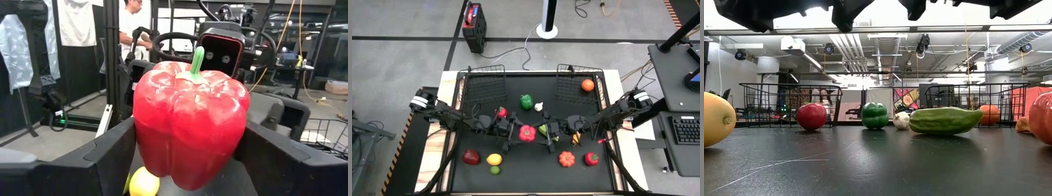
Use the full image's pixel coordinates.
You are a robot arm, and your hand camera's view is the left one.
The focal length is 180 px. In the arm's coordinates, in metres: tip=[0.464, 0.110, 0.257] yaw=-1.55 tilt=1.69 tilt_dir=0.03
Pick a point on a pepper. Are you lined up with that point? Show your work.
Pepper: at (189, 120)
Going straight down, the gripper lands at: (190, 126)
Offset right in the picture: about -0.005 m
Offset up in the picture: about -0.026 m, after correcting for the viewing angle (in raw pixels, the point is above the landing spot)
Picture right, in the arm's axes = (cos(yaw), sin(yaw)) = (cos(-1.55), sin(-1.55)) = (0.021, -1.000)
Picture up, in the arm's axes = (-sin(yaw), cos(yaw)) = (1.000, 0.021)
Move = offset right * picture right + offset up * picture up = -0.005 * (0.021, -1.000) + (-0.026) * (1.000, 0.021) = (-0.026, 0.004) m
Goal = tip + move = (0.464, 0.110) + (-0.026, 0.004) = (0.438, 0.114) m
Length of the move = sqrt((-0.026)^2 + 0.004^2) = 0.026 m
Lined up (within 0.02 m)? 0.026 >= 0.02, so no
